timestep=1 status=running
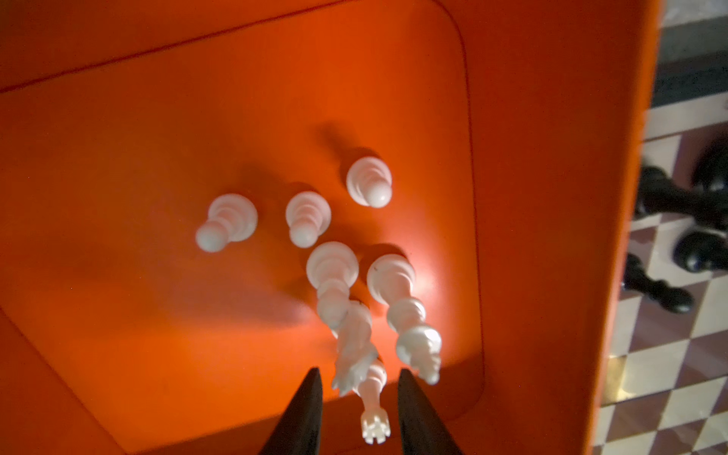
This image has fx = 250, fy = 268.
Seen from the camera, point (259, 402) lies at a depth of 5 in.
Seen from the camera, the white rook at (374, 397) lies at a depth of 4 in.
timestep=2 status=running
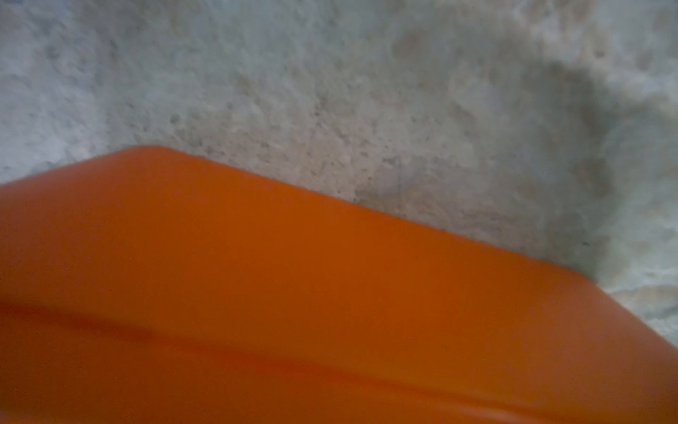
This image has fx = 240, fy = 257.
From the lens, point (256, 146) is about 3 in away.
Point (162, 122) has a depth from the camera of 3 in.
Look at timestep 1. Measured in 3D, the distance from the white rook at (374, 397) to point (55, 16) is 6 in.
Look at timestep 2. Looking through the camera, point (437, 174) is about 3 in away.
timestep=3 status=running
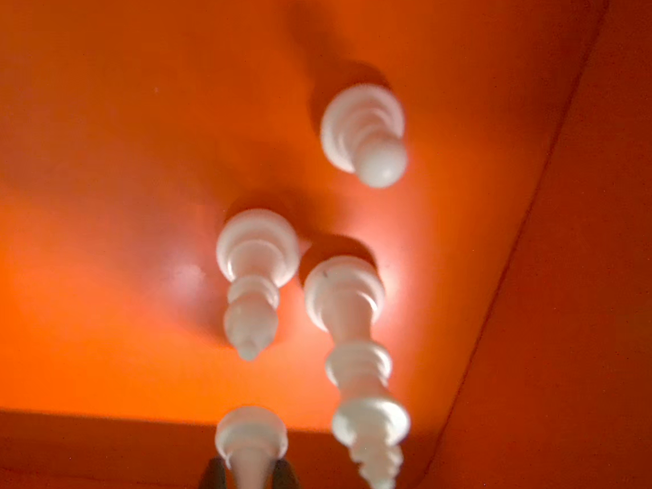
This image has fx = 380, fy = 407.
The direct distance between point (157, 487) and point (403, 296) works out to 5 in.
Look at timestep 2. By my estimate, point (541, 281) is 3 in from the camera.
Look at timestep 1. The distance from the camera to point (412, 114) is 3 in.
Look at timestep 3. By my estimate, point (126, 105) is 3 in from the camera.
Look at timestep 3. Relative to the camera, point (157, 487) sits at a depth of 6 in.
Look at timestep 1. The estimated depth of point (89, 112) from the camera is 3 in.
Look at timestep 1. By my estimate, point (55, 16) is 3 in from the camera.
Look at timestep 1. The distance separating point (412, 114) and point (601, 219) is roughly 2 in.
